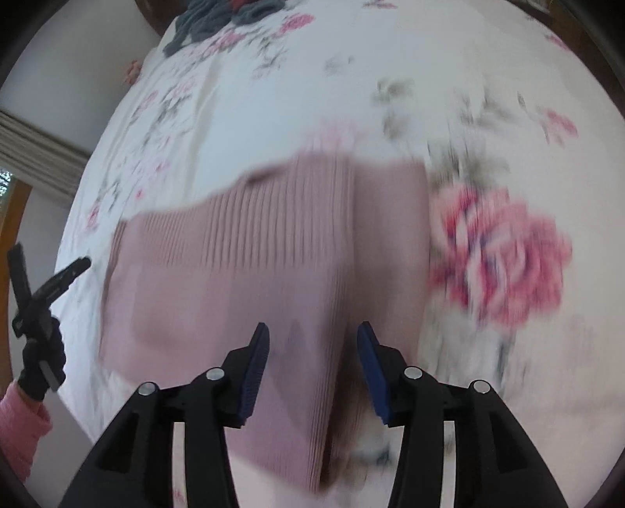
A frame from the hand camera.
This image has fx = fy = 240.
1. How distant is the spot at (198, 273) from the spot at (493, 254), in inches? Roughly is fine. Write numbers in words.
Ten inches
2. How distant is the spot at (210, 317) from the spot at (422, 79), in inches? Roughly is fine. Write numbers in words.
Thirteen inches
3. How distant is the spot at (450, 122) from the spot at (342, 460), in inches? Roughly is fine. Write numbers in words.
Twelve inches
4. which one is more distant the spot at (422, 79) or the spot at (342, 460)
The spot at (422, 79)
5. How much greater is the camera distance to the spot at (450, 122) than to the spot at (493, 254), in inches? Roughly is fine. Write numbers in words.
One inch
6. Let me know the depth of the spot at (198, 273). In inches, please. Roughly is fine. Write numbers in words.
Nine inches
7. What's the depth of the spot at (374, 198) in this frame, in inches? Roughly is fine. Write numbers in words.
Six inches
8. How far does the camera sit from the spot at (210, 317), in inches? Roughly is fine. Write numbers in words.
Eight inches
